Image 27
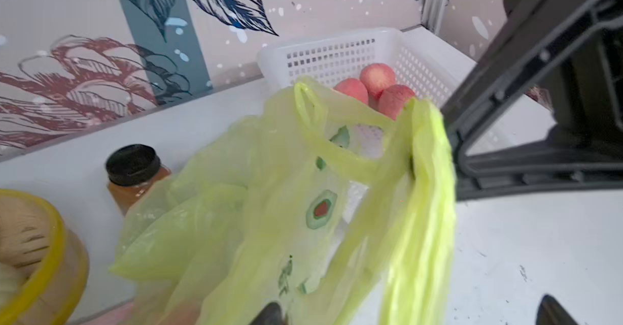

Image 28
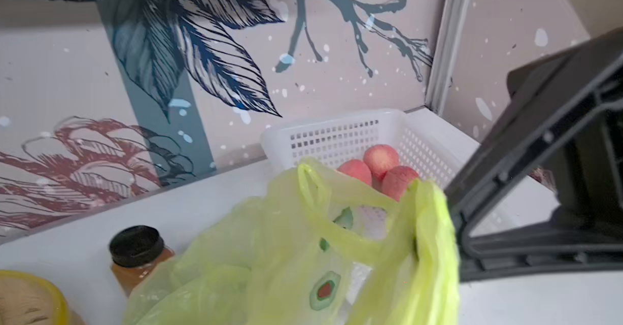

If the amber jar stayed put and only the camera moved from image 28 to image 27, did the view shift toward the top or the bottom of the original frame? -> the bottom
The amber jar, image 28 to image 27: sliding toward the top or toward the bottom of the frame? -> toward the top
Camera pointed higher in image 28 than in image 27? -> yes
